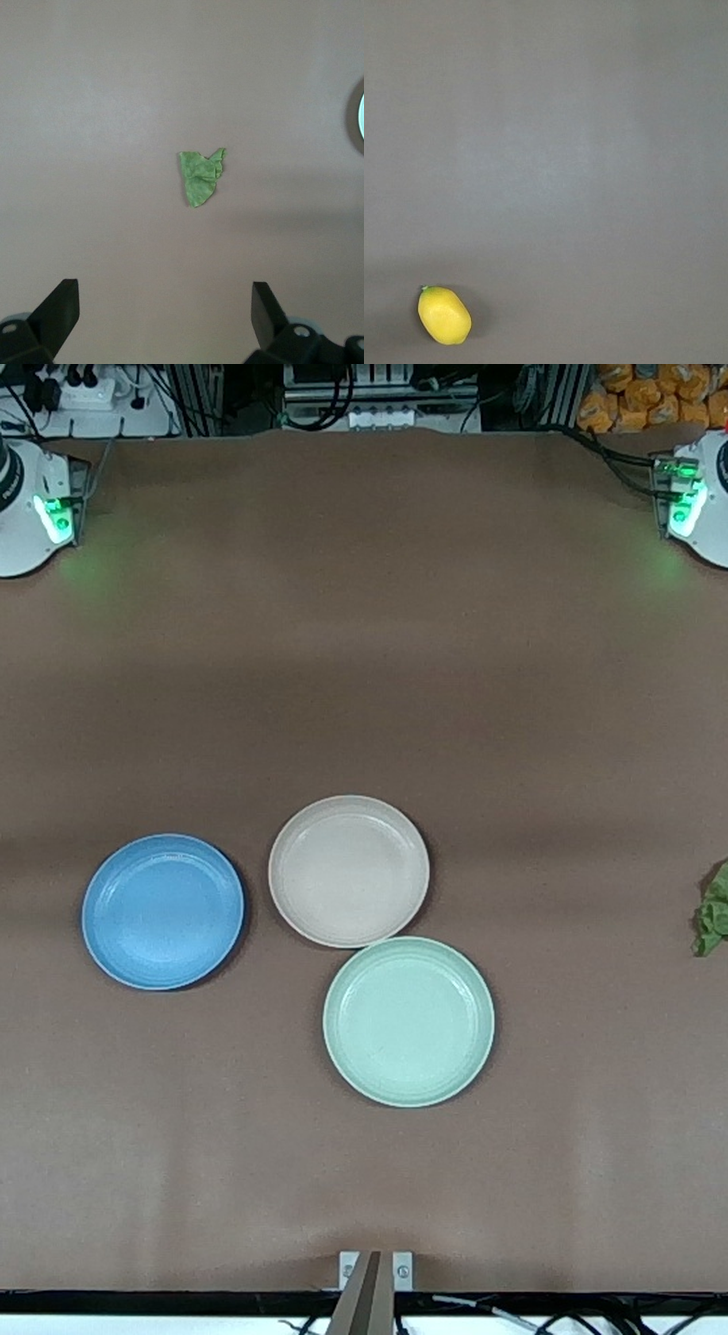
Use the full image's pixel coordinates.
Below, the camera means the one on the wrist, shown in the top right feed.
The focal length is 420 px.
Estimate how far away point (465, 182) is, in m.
0.611
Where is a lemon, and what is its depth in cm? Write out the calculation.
Pixel: (445, 316)
Opposite edges: (421, 287), (464, 342)
Apparent span = √((464 - 421)² + (342 - 287)²) = 70 px
Actual span ≈ 9.6 cm
Depth = focal length × actual span / apparent span = 420 × 9.6 / 70 = 57.6 cm
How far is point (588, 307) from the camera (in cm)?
63.0
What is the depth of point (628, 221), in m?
0.629
